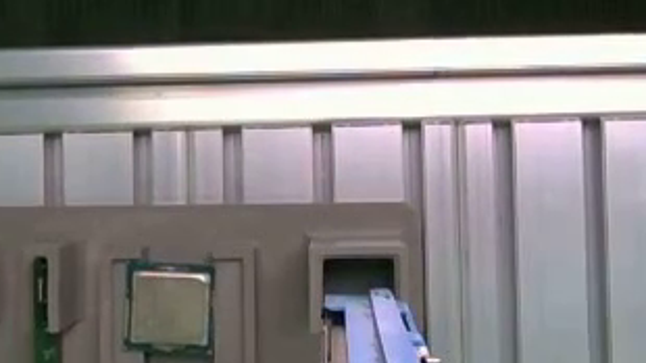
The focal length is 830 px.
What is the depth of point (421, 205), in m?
0.362
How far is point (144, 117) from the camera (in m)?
0.362
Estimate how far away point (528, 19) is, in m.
1.193
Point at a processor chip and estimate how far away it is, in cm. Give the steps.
Location: (169, 320)
Edges: (168, 265), (168, 351)
Apparent size = 351 - 265 = 86 px
Actual size ≈ 3.5 cm
Depth = focal length * actual size / apparent size = 830 * 3.5 / 86 = 33.8 cm
